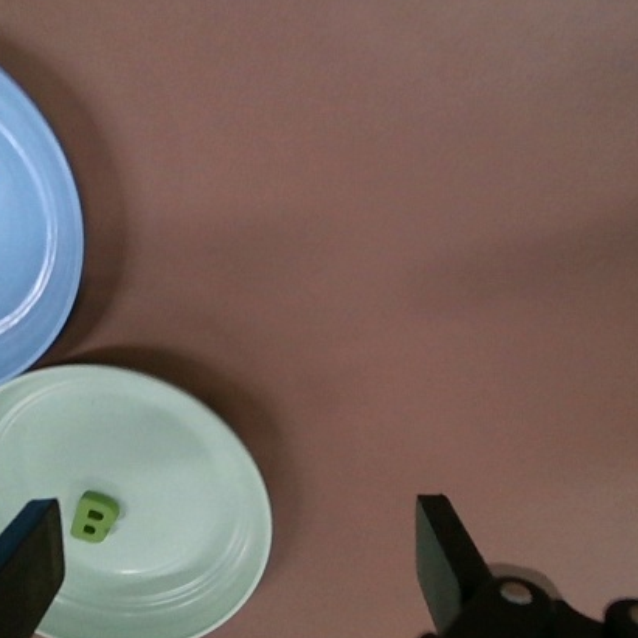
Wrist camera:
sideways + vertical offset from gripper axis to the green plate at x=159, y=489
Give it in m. 0.061 meters left and 0.086 meters down
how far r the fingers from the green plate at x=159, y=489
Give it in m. 0.218 meters
